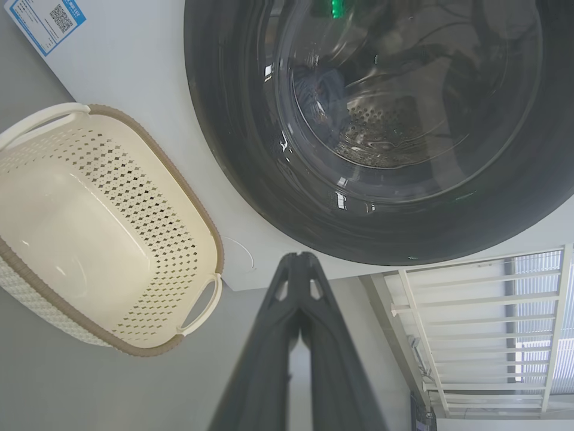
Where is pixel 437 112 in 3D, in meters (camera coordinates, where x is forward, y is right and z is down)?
(0.359, 0.191, -0.131)

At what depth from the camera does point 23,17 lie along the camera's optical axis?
38.7 centimetres

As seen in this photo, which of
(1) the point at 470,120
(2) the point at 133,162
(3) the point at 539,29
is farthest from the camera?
(2) the point at 133,162

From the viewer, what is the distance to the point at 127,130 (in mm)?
399

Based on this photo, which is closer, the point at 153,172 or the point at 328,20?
the point at 328,20

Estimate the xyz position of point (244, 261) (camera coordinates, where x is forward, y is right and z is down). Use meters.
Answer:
(0.594, -0.084, 0.091)

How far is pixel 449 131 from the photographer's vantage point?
363 millimetres

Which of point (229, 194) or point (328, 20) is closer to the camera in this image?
point (328, 20)

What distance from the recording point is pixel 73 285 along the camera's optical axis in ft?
1.389

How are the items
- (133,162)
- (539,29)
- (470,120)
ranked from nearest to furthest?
1. (539,29)
2. (470,120)
3. (133,162)

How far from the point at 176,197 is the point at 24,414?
31.1 cm

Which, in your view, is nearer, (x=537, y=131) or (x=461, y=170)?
(x=537, y=131)

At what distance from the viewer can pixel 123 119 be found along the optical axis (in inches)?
15.05

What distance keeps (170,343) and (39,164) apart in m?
0.285

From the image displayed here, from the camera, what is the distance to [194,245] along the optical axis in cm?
50.9

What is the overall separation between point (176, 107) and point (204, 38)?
0.119 meters

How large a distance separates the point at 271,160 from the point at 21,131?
0.832 ft

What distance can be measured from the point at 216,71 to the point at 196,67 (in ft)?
0.080

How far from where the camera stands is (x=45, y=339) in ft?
1.233

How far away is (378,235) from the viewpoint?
41.3 cm

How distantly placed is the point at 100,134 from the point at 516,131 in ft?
1.663

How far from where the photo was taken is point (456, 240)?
37.6 centimetres

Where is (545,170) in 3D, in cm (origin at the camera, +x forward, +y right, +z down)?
(30.0, 28.4, -5.0)
